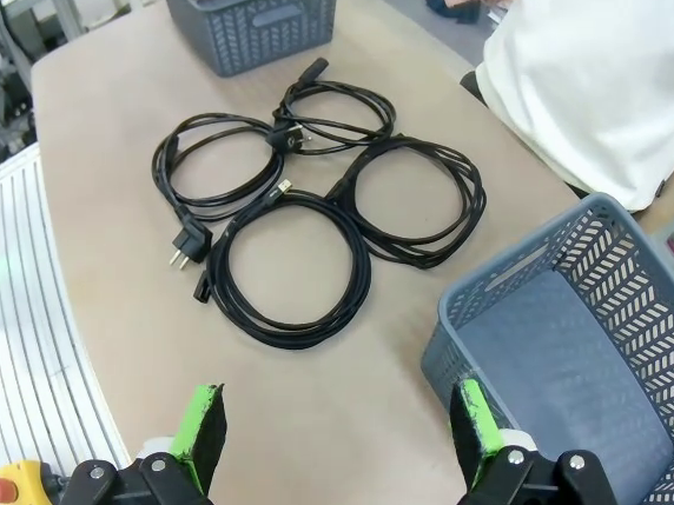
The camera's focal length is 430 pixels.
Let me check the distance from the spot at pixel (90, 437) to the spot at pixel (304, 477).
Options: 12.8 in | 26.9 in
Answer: 12.8 in
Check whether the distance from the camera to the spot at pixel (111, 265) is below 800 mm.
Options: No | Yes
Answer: Yes
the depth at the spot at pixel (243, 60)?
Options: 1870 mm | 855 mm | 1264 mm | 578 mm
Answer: 578 mm
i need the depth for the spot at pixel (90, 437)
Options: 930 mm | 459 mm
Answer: 459 mm
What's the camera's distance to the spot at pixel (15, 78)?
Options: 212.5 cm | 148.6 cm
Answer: 148.6 cm
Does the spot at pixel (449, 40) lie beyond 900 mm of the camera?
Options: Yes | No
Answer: Yes
